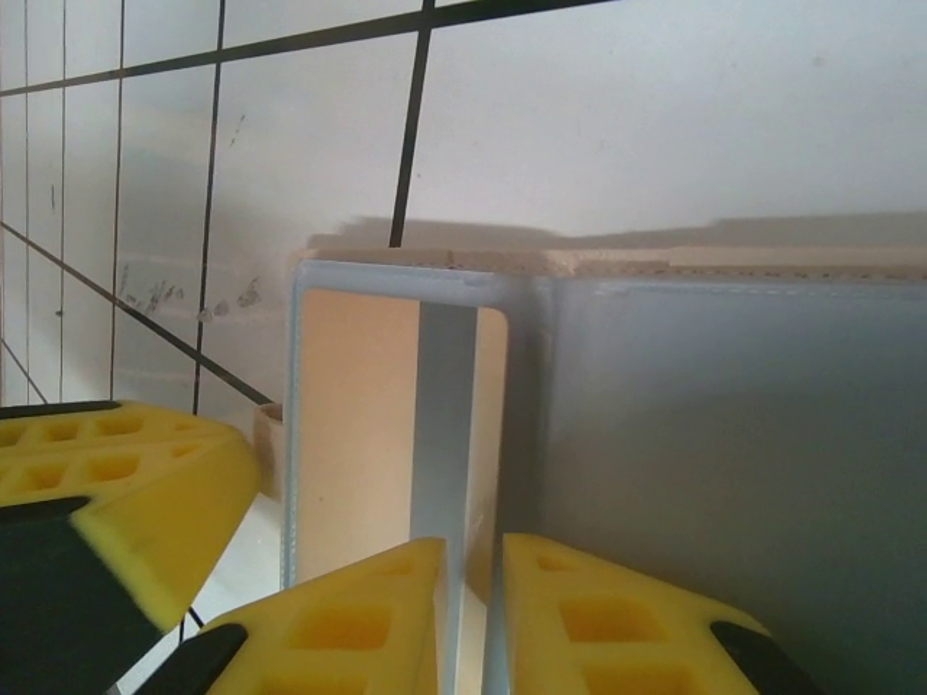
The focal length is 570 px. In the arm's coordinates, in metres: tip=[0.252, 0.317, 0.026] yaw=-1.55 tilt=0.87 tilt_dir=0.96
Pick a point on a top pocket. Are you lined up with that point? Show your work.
Top pocket: pixel (357, 419)
Going straight down, the gripper lands at: (482, 562)
Error right in the image: about -0.031 m
Error up in the image: about 0.023 m
Image right, in the arm's axes = (cos(yaw), sin(yaw)) = (cos(-1.55), sin(-1.55)) = (0.021, -1.000)
Image up, in the arm's axes = (-sin(yaw), cos(yaw)) = (1.000, 0.021)
Move = error right * image right + error up * image up = -0.031 * (0.021, -1.000) + 0.023 * (1.000, 0.021) = (0.022, 0.031) m
New position = tip + move = (0.252, 0.317) + (0.022, 0.031) = (0.274, 0.348) m
Length of the move = sqrt(0.022^2 + 0.031^2) = 0.038 m
Lined up (within 0.02 m)? 0.038 >= 0.02, so no
